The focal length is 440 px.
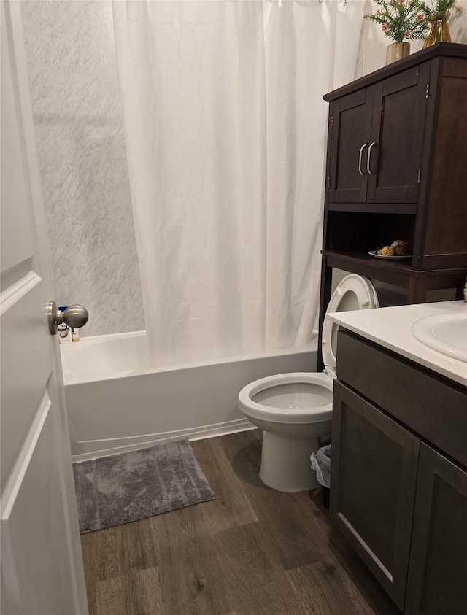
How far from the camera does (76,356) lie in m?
2.43

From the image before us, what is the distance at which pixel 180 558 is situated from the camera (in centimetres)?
156

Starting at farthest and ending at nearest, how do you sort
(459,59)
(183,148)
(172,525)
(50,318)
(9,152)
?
1. (183,148)
2. (172,525)
3. (459,59)
4. (50,318)
5. (9,152)

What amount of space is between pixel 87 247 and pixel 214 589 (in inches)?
73.4

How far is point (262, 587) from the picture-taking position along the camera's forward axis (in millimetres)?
1434

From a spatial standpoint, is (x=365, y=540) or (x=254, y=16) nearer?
(x=365, y=540)

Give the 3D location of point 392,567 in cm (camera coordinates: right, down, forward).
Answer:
(44, 72, 121)

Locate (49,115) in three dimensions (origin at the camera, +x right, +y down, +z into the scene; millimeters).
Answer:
(-985, -1030, 2355)

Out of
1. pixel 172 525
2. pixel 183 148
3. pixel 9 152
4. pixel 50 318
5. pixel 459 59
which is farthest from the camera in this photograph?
pixel 183 148

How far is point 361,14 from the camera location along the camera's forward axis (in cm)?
207

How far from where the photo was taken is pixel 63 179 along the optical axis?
244 centimetres

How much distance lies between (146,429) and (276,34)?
6.42 feet

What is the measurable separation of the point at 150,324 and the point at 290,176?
1.01 metres

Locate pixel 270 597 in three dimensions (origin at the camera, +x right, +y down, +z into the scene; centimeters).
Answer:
(12, 92, 140)

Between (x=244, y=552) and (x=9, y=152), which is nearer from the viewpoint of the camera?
(x=9, y=152)

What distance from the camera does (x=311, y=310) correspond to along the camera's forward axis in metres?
2.39

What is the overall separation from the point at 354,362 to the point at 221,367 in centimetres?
105

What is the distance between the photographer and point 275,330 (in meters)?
2.37

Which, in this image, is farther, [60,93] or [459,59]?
[60,93]

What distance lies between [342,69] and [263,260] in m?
0.99

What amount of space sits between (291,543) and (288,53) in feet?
6.81

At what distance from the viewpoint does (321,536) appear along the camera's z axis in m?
1.64

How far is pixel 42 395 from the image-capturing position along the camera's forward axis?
803 millimetres
